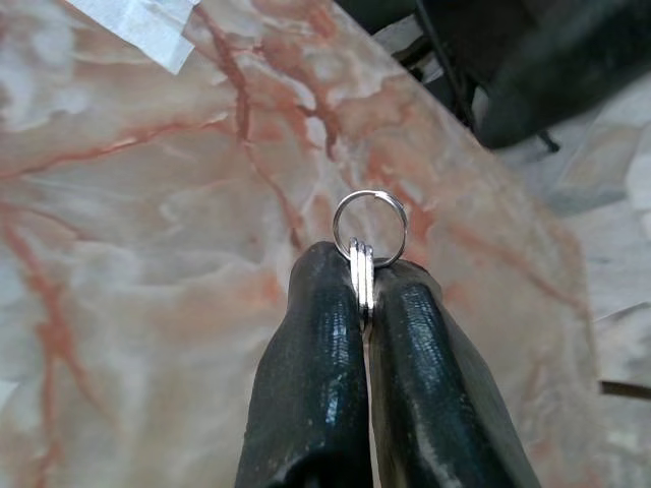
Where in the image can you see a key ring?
(368, 225)

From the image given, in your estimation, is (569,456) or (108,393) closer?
(108,393)

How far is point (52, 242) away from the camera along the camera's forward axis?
0.198 meters

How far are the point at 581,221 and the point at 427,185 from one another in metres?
0.653

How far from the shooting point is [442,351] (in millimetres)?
61

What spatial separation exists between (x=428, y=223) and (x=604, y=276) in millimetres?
630

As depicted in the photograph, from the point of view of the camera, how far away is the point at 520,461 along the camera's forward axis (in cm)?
5.5

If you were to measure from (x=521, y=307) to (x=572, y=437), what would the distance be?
0.150 metres

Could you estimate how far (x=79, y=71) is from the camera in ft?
0.766

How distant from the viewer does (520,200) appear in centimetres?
54.3

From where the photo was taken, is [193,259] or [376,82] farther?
[376,82]

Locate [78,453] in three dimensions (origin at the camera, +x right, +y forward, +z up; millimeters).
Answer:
(-111, 179, -95)

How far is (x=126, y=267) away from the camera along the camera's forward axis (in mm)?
215

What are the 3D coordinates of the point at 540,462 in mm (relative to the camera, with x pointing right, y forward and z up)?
(206, 388, -215)

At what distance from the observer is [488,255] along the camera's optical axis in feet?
1.461

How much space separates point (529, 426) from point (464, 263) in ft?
0.561

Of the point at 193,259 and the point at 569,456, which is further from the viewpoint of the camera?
the point at 569,456

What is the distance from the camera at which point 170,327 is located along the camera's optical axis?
0.220m
